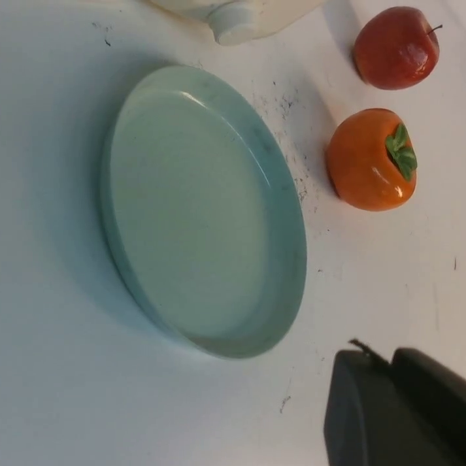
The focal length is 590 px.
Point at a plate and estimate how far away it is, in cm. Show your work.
Location: (204, 224)
Edges: (154, 72), (248, 356)
Size in pixels = √((248 − 154)² + (356 − 72)²) = 299 px
Physical size ≈ 17.0 cm
Distance = focal length × physical size ÷ size in pixels = 590 × 17.0 ÷ 299 = 33.5 cm
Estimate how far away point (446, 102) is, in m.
0.775
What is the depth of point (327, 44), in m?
0.549
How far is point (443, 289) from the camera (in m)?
0.626
